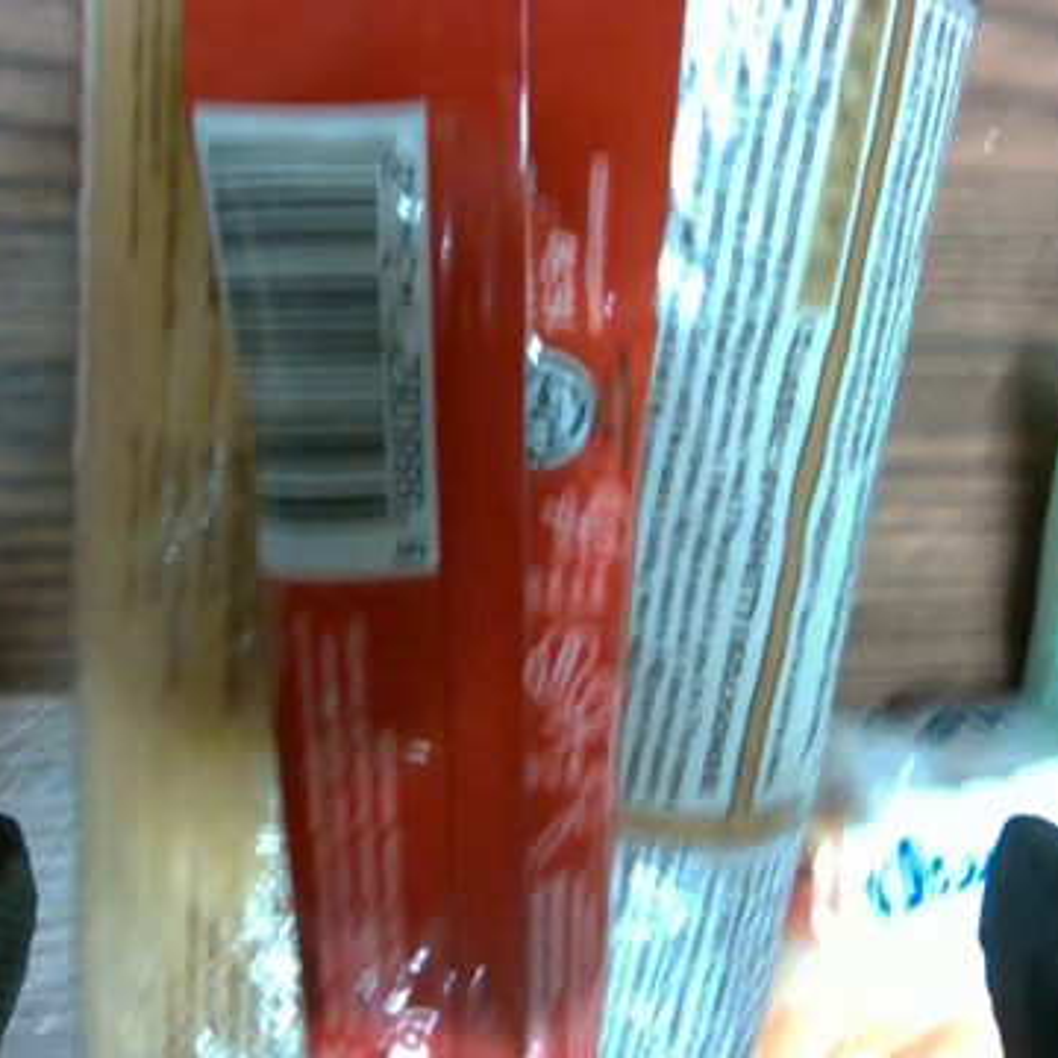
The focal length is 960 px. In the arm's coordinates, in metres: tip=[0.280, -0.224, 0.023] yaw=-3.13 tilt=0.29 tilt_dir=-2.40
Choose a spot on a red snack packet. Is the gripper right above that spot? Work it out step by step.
Red snack packet: at (448, 689)
Going straight down, the gripper lands at: (484, 869)
Offset right in the picture ≈ -0.006 m
Offset up in the picture ≈ 0.025 m
Picture right, in the arm's axes = (cos(yaw), sin(yaw)) = (cos(-3.13), sin(-3.13)) = (-1.000, -0.012)
Picture up, in the arm's axes = (-sin(yaw), cos(yaw)) = (0.012, -1.000)
Move = offset right · picture right + offset up · picture up = -0.006 · (-1.000, -0.012) + 0.025 · (0.012, -1.000) = (0.006, -0.025) m
Target = tip + move = (0.280, -0.224) + (0.006, -0.025) = (0.286, -0.249) m
Length of the move = √(0.006² + (-0.025)²) = 0.026 m
Lined up (within 0.02 m)? 0.026 ≥ 0.02, so no
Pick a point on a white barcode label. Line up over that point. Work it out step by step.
White barcode label: at (310, 166)
Going straight down, the gripper lands at: (484, 869)
Offset right in the picture ≈ -0.015 m
Offset up in the picture ≈ 0.064 m
Picture right, in the arm's axes = (cos(yaw), sin(yaw)) = (cos(-3.13), sin(-3.13)) = (-1.000, -0.012)
Picture up, in the arm's axes = (-sin(yaw), cos(yaw)) = (0.012, -1.000)
Move = offset right · picture right + offset up · picture up = -0.015 · (-1.000, -0.012) + 0.064 · (0.012, -1.000) = (0.016, -0.064) m
Target = tip + move = (0.280, -0.224) + (0.016, -0.064) = (0.296, -0.288) m
Length of the move = √(0.016² + (-0.064)²) = 0.066 m
Lined up already (within 0.02 m)? 0.066 ≥ 0.02, so no
